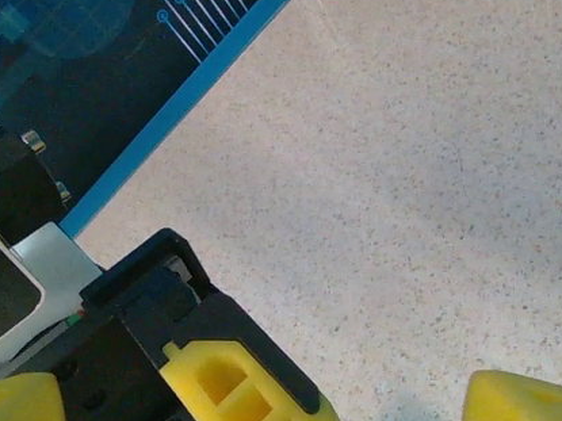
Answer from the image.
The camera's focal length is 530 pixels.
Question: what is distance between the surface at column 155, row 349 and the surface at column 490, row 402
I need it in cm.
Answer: 7.9

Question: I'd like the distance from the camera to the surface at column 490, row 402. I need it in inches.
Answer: 3.3

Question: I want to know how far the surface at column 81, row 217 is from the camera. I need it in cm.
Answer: 73.9

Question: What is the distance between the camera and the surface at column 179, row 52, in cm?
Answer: 77.4

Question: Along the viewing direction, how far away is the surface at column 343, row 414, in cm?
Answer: 42.1

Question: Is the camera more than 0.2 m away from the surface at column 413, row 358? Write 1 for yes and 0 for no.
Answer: 1

